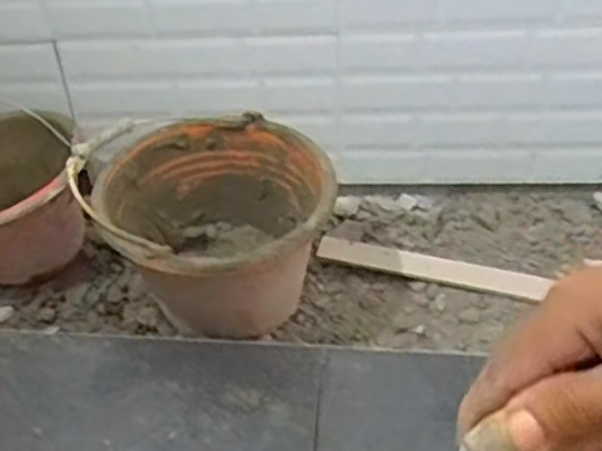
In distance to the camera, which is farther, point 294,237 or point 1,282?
point 1,282

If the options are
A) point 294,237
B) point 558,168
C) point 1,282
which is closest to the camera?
point 294,237

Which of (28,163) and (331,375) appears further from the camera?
(28,163)

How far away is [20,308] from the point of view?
3.334 feet

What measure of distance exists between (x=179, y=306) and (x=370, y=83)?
0.436 m

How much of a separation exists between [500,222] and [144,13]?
2.016 ft

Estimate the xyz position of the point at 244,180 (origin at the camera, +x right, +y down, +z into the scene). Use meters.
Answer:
(-0.077, -0.062, 1.014)

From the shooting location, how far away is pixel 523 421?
303 mm

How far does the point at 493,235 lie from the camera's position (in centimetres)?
113.2

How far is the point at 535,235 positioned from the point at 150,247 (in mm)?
605

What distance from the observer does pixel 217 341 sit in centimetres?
87.9

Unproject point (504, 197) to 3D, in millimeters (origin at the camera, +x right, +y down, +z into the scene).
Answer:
(321, -45, 1192)

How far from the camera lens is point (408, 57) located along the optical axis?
1.057 meters

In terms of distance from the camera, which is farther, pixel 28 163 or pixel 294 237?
pixel 28 163

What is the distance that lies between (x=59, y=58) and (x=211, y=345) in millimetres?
513

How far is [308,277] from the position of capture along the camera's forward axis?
1.051 metres

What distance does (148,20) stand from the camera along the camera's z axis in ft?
3.417

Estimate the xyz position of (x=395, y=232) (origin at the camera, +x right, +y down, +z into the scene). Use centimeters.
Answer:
(14.3, 1.1, 113.9)

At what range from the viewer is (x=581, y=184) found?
1.179 m

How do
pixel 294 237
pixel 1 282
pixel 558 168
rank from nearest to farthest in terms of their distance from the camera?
1. pixel 294 237
2. pixel 1 282
3. pixel 558 168

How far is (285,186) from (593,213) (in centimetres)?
49.7

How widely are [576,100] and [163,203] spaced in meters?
0.608

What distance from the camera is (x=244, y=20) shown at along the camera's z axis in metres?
1.037
